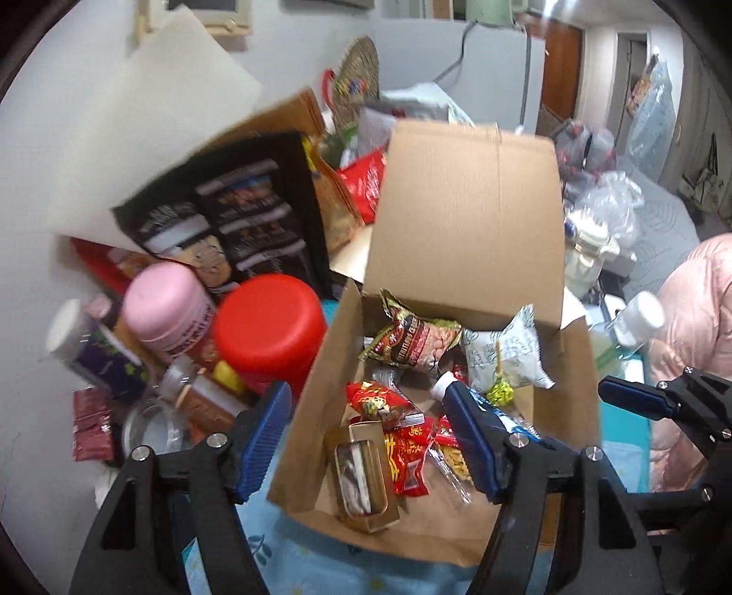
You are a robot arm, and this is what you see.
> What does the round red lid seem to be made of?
It seems to be made of plastic.
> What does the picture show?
A gripper is held over an open box of small packaged items on a cluttered table, with jars and bags beside it.
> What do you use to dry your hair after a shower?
A towel or hair dryer
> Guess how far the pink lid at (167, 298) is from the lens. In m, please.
Estimated at 0.241 metres.
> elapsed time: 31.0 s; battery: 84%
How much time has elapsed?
31.0 seconds have elapsed.
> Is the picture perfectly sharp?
No, it looks a little soft and grainy, especially toward the edges.
